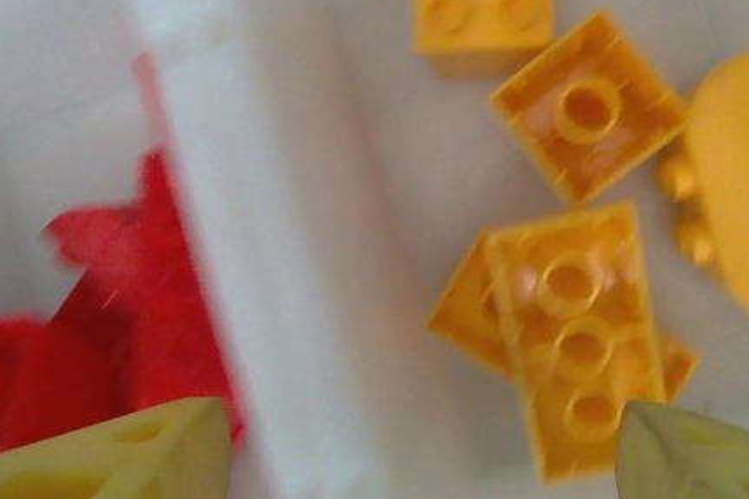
How wide is the yellow-orange lego @ (589, 110) where the fingers would close on it (cm)? Leave out the unit. Answer: 3.1
